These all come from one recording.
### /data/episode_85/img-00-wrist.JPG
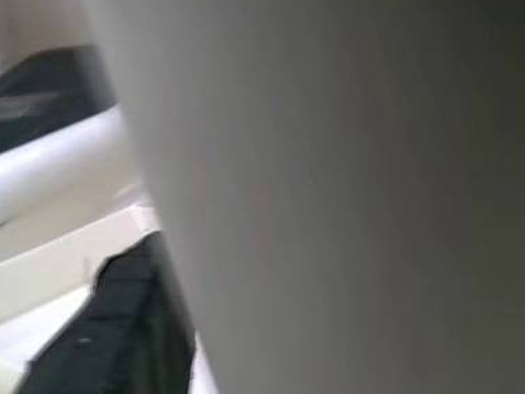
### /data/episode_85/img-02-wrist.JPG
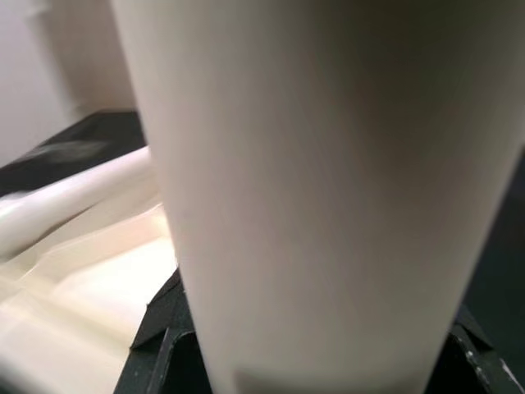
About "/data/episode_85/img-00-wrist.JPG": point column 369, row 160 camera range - 46 millimeters
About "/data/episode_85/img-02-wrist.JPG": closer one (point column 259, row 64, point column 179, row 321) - point column 259, row 64
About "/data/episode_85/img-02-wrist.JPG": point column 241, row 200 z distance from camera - 51 millimeters
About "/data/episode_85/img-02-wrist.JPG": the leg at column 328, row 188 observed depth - 48 millimeters
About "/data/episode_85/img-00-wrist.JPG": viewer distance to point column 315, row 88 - 45 millimeters
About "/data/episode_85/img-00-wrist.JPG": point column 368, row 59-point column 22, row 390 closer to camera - point column 368, row 59
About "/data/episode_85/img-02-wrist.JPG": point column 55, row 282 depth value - 263 millimeters
